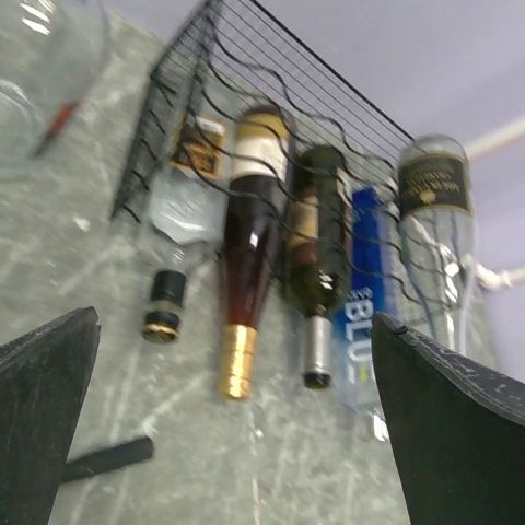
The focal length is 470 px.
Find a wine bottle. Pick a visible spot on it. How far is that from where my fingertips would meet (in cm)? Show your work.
Where the fingertips would meet: at (233, 321), depth ≈ 14.9 cm
Wine bottle: at (435, 199), depth ≈ 50.5 cm
Forward = object depth - fingertip depth = 50.5 - 14.9 = 35.6 cm
Right of the fingertips ≈ 20.3 cm
Down from the fingertips ≈ -8.8 cm
Straight-line distance = sqrt(forward^2 + right^2 + down^2) = sqrt(35.6^2 + 20.3^2 + (-8.8)^2) = 41.9 cm
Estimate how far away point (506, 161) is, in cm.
87.1
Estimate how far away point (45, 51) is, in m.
0.29
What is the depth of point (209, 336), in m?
0.46
